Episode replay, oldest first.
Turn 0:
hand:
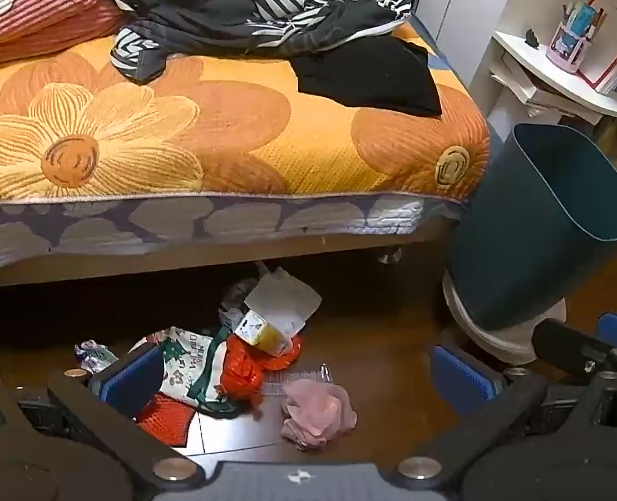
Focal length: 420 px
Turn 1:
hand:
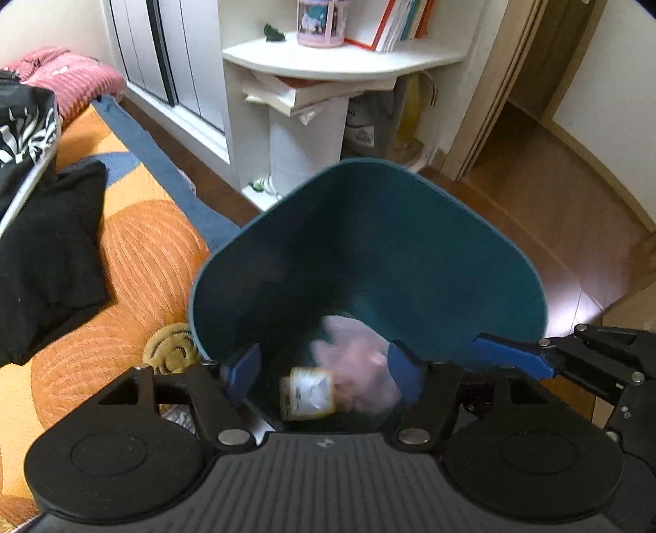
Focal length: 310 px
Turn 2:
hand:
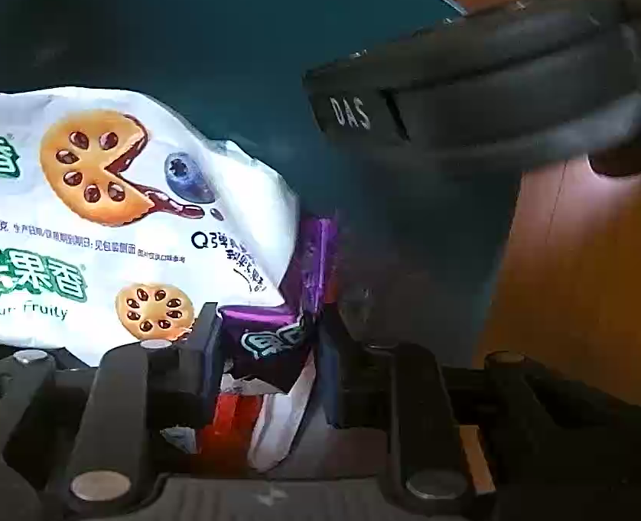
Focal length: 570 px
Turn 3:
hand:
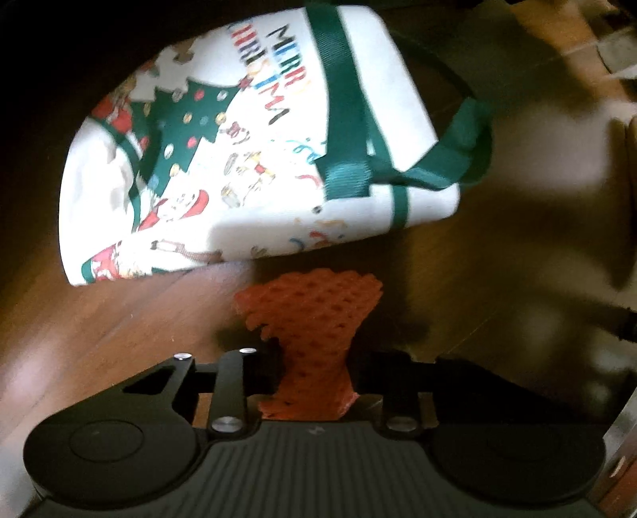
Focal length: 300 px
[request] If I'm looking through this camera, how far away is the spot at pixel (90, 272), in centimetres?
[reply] 11.5
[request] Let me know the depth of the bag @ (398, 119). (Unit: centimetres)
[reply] 9.7
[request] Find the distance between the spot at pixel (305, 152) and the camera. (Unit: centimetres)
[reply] 10.6
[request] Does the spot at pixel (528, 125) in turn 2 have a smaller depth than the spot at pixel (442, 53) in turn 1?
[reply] Yes.
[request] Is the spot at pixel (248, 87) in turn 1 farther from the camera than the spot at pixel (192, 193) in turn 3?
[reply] Yes.
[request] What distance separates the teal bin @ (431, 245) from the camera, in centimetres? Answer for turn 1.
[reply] 28.9
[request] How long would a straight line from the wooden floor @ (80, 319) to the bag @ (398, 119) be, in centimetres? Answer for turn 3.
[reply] 19.2
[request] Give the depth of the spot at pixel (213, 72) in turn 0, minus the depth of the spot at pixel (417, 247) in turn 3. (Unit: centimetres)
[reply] 40.6
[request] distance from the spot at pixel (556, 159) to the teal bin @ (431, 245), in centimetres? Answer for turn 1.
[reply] 144.7
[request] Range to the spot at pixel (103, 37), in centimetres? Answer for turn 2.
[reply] 26.3
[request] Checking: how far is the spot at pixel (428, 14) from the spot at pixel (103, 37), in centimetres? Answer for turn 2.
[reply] 16.6
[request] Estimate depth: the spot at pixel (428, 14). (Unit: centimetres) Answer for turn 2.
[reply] 20.5
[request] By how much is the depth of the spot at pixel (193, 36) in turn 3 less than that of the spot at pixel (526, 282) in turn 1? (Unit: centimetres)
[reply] 9.9
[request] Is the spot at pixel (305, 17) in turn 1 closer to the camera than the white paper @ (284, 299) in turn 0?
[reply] Yes.
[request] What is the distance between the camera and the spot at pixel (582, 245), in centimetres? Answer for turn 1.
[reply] 85.4
